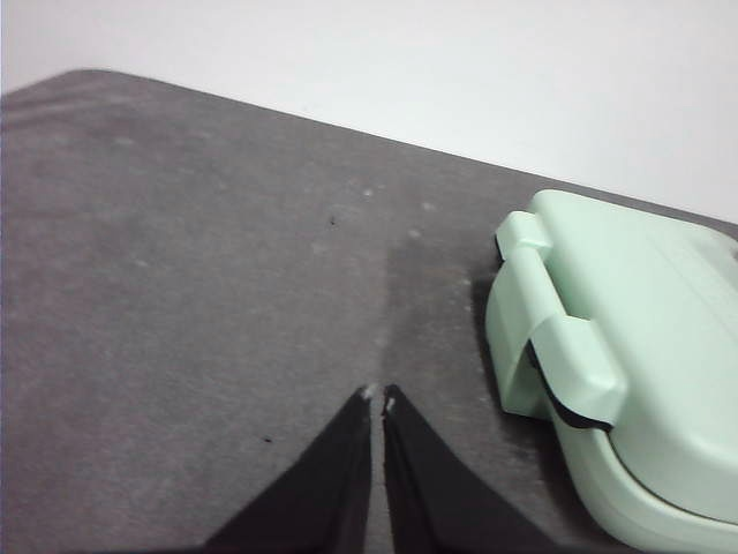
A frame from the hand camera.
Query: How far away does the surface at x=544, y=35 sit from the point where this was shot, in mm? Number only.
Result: 631
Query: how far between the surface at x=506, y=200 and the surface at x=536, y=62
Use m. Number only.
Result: 0.186
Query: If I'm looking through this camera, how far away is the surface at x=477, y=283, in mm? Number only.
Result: 430
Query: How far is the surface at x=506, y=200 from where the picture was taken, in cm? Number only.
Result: 60.7
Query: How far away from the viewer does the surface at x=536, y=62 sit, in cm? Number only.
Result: 64.8
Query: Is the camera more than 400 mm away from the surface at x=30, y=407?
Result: Nope.
